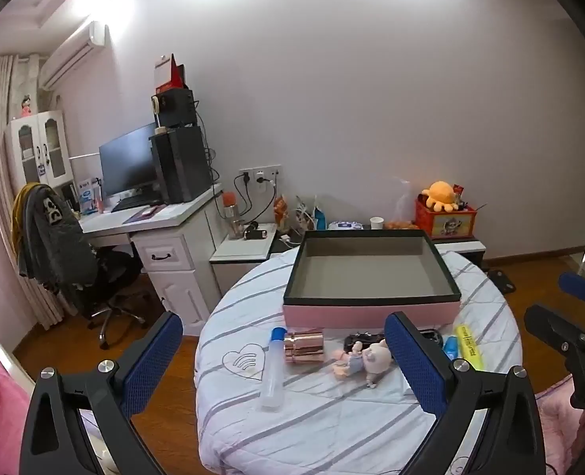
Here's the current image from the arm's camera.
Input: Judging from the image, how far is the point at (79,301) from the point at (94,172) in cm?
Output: 109.7 cm.
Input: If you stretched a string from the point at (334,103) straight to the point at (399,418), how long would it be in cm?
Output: 132.0 cm.
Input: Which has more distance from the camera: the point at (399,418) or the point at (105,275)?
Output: The point at (105,275).
